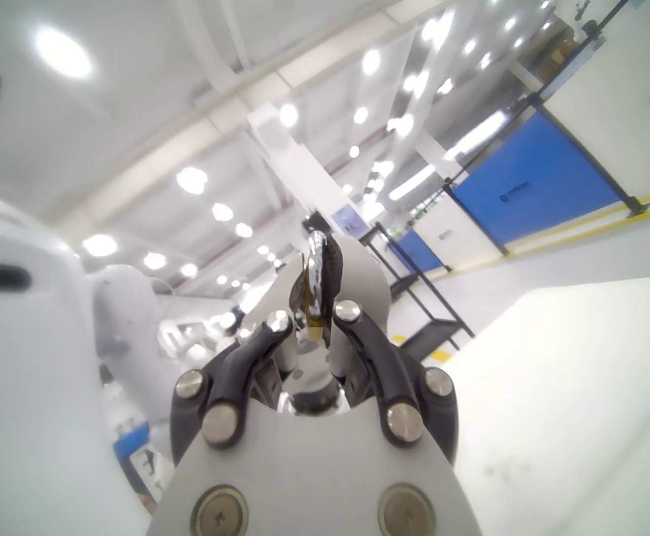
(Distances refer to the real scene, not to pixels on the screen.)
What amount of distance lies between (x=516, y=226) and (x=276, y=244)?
4.621 meters

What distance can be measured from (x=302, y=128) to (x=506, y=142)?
267.5cm

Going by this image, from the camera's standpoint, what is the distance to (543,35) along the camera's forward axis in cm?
407.2

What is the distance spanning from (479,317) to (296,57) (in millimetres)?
3480

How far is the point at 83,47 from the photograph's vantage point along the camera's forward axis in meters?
1.710

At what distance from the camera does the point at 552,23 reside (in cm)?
381.8

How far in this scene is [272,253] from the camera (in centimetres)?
608.3

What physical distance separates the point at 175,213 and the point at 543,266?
4582 mm

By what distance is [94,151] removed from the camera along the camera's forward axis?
7.863ft

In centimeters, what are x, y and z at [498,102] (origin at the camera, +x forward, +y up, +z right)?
(514.5, 352.5, 403.5)

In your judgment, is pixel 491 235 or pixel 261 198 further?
pixel 261 198

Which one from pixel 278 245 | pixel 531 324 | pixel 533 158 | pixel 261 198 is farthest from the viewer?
pixel 278 245

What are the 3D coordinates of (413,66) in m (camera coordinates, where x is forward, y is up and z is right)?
(3.957, 3.289, 1.614)

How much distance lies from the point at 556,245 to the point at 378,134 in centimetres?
387.5

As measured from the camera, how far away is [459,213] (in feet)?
10.635

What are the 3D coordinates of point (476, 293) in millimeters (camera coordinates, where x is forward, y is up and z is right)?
(2803, -392, 1853)

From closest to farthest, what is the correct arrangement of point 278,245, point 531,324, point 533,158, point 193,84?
point 531,324, point 533,158, point 193,84, point 278,245

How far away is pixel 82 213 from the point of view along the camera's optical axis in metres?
2.528

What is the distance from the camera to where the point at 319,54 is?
8.950 ft

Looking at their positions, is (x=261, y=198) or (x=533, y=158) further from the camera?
(x=261, y=198)

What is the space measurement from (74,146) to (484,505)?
3541 mm

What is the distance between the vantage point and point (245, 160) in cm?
361.8
